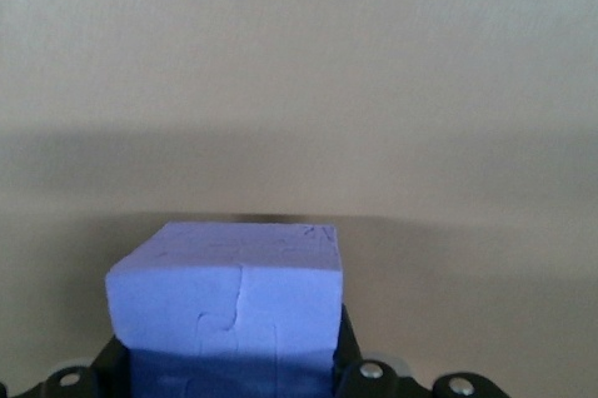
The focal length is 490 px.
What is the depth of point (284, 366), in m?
0.120
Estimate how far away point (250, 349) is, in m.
0.120
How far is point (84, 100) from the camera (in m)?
0.223
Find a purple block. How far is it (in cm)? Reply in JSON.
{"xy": [224, 309], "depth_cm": 12.0}
